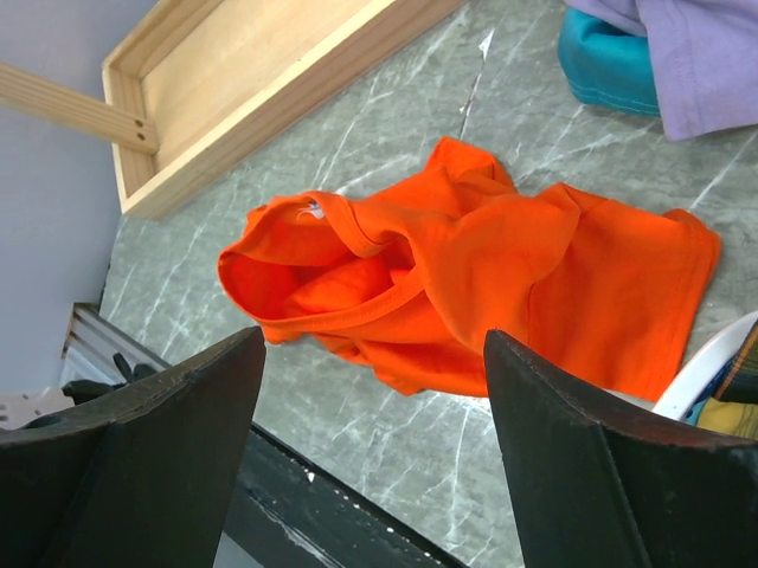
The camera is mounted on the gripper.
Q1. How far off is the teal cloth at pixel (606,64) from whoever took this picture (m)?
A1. 0.286 m.

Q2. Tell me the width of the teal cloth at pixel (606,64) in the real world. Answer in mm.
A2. 50 mm.

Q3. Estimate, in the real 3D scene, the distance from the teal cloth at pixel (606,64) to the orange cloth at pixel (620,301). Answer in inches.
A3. 5.9 in.

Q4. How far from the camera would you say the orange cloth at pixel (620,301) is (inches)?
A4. 12.2 in.

